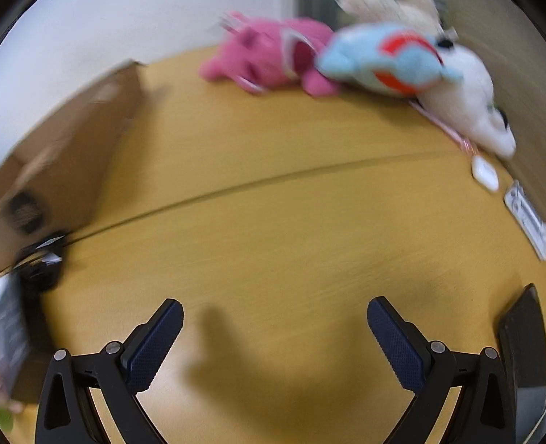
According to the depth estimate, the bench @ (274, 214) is 0.160 metres from the camera.
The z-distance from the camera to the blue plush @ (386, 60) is 0.156 metres.
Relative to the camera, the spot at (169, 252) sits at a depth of 0.146 metres.
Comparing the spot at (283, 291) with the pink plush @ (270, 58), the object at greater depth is the pink plush @ (270, 58).
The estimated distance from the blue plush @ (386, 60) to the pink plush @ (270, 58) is 0.142 metres.
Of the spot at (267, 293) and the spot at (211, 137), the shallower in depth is the spot at (267, 293).
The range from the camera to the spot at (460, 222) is 0.150 metres.
